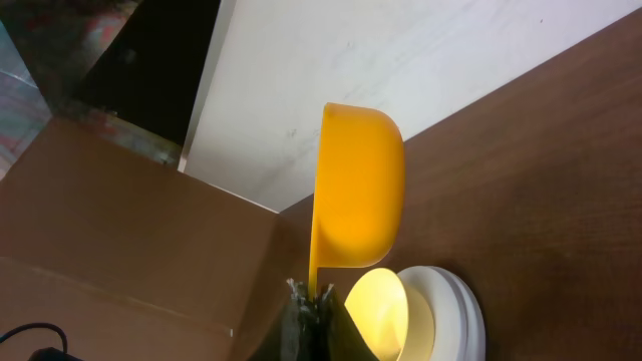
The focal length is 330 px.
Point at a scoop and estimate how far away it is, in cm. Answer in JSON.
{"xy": [359, 165], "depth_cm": 10.3}
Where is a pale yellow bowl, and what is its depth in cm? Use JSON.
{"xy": [388, 309], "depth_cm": 38.5}
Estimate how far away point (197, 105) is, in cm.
72.9
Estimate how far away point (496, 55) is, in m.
0.412
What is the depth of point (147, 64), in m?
0.893
